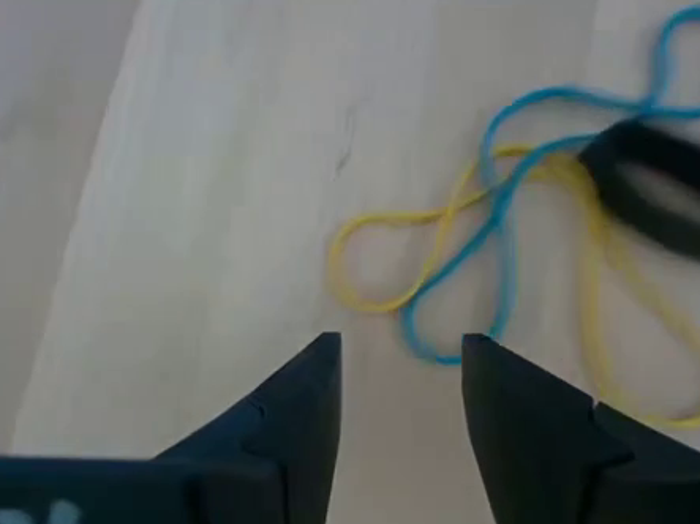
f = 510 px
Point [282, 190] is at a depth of 15.2 centimeters.
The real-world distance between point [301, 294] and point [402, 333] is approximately 3.1 centimeters.
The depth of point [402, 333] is 14.7 centimeters.
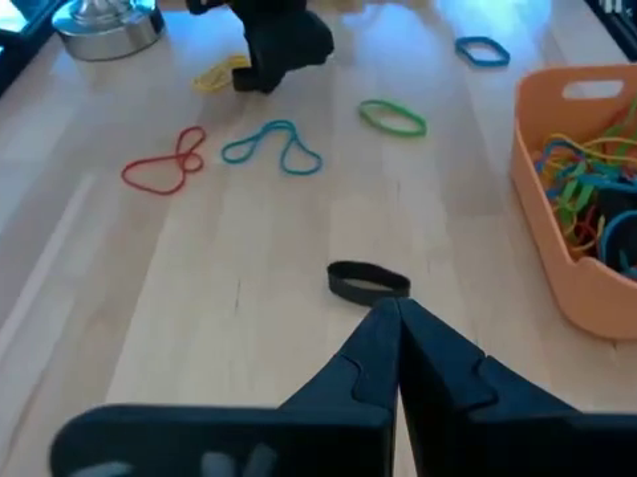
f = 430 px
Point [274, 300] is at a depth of 30.9 centimeters.
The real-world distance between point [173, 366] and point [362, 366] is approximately 24.8 centimeters.
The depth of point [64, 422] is 26.9 centimeters.
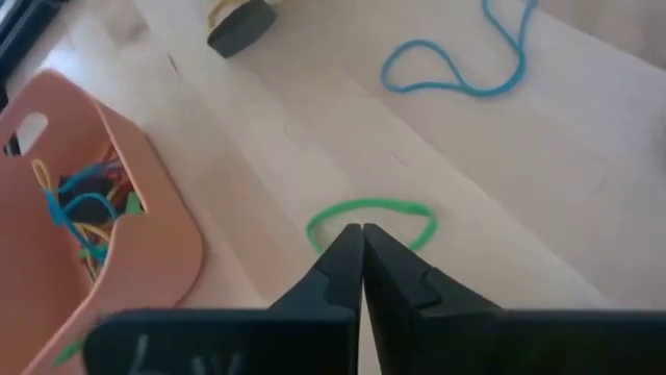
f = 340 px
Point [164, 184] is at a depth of 25.3 centimeters.
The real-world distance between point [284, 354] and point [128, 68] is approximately 40.8 centimeters.
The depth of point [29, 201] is 29.4 centimeters.
